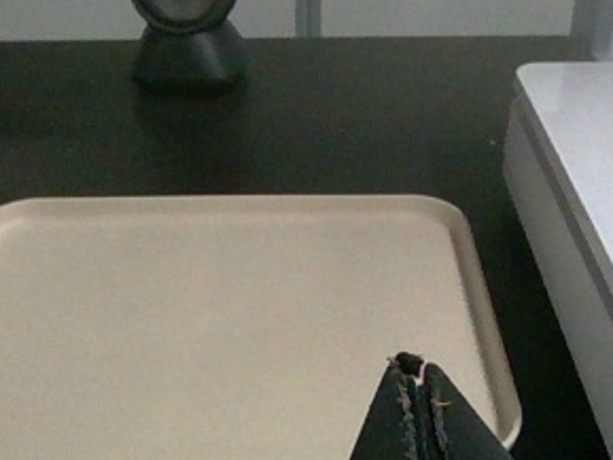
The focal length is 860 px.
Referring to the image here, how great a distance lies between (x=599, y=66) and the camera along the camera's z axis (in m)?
0.519

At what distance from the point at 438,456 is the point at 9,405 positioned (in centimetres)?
37.1

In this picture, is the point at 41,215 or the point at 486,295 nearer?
the point at 486,295

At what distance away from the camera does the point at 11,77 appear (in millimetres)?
754

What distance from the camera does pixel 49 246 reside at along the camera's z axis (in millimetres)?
532

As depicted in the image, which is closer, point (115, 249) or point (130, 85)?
point (115, 249)

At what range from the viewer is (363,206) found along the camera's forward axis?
0.548 metres

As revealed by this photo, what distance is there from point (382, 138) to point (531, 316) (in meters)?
0.222

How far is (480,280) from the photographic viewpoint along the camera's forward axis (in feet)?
1.553

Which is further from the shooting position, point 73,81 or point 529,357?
point 73,81

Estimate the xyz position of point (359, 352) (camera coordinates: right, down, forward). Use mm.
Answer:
(27, 62, 437)

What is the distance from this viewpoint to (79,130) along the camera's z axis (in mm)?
669

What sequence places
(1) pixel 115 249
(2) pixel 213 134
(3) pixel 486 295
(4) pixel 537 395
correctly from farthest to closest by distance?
1. (2) pixel 213 134
2. (1) pixel 115 249
3. (3) pixel 486 295
4. (4) pixel 537 395

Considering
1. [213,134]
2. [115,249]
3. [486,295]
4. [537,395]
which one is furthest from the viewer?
[213,134]

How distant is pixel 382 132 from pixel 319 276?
187mm

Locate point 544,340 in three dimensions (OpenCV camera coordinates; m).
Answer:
(0.123, 0.057, 0.437)

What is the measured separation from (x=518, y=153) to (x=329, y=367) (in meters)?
0.179

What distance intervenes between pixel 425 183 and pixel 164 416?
0.834 ft

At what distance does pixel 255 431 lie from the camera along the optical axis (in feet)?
1.303

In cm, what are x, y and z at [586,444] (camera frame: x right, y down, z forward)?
(12.5, 9.6, 37.8)

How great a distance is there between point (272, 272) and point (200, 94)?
0.863 feet

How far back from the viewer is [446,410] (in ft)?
0.289

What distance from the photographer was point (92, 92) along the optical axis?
2.375ft
